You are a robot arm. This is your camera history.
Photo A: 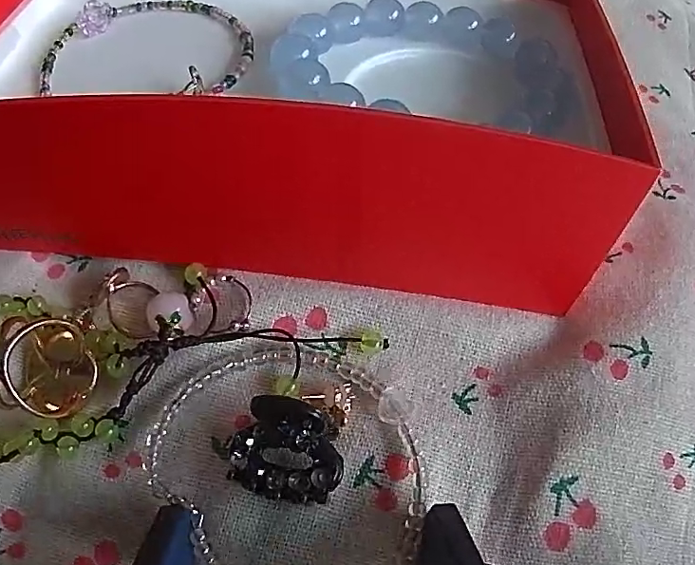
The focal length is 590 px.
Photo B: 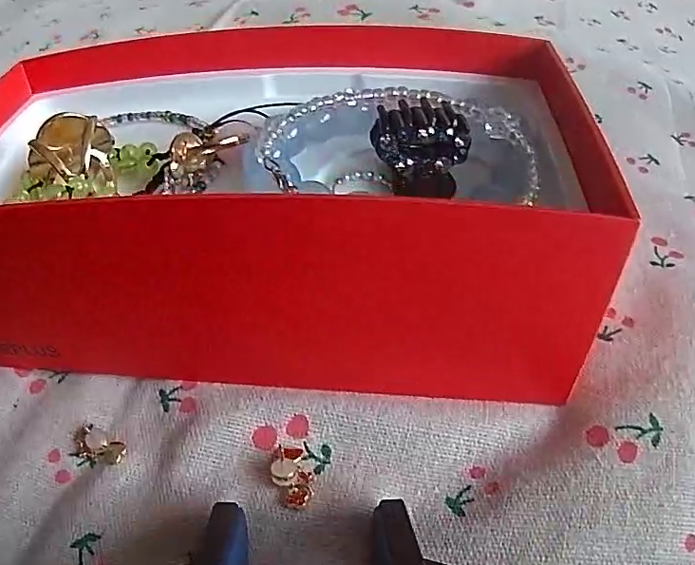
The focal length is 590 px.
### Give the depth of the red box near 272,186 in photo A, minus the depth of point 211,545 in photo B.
2.9 cm

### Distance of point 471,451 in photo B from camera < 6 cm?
no

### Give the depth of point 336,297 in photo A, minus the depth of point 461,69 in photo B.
-2.3 cm

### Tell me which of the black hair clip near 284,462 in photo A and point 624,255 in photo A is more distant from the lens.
point 624,255 in photo A

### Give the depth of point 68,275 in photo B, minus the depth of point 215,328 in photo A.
-2.1 cm

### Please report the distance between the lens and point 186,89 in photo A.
13.5 cm

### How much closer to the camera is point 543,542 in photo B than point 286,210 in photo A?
2.1 cm

